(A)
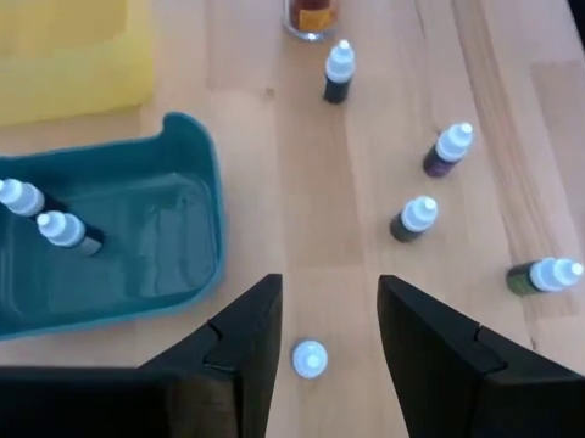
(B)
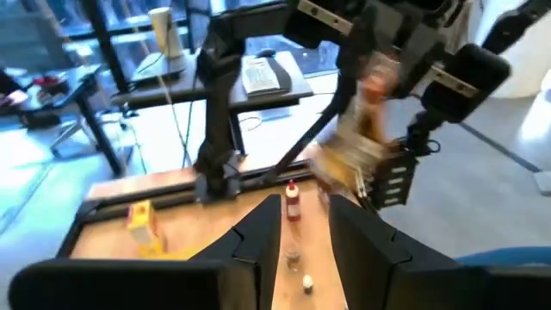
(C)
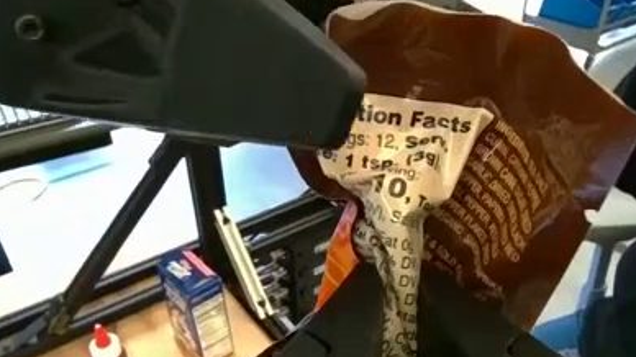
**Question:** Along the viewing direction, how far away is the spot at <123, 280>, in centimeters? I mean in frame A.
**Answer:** The spot at <123, 280> sits about 23.9 cm away.

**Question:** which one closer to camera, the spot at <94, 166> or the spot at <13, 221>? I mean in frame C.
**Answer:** Looks like the spot at <13, 221>.

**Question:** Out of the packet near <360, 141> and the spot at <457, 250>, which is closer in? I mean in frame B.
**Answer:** The packet near <360, 141> is the nearer one.

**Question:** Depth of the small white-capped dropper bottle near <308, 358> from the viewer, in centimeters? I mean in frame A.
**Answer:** Estimated at 19.1 cm.

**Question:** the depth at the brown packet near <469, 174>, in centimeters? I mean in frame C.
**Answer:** Estimated at 9.3 cm.

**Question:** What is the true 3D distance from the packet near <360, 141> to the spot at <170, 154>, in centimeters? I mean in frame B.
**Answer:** approx 236.4 cm

